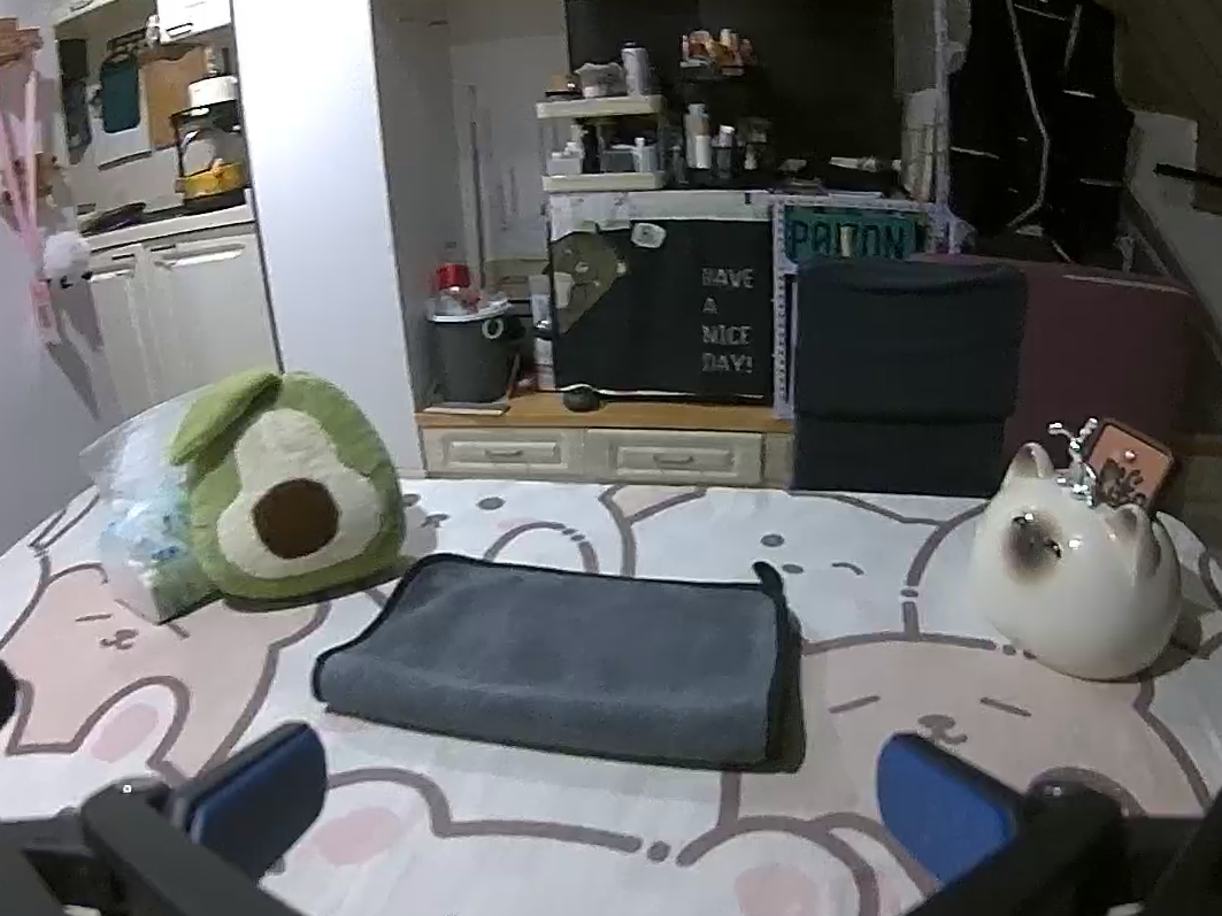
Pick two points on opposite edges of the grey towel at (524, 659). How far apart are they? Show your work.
Actual size ~ 30.8 cm
Edge pixels: (324, 654), (797, 668)
Size in the image = sqrt((797 - 324)**2 + (668 - 654)**2) = 473 px
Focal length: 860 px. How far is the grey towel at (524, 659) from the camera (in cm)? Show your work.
Distance = focal length * actual size / size in the image = 860 * 30.8 / 473 = 56.0 cm
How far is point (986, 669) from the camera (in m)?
0.533
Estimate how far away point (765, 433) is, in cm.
225.7
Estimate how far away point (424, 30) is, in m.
2.152
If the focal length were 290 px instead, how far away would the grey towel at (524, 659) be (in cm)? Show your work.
Distance = focal length * actual size / size in the image = 290 * 30.8 / 473 = 18.9 cm
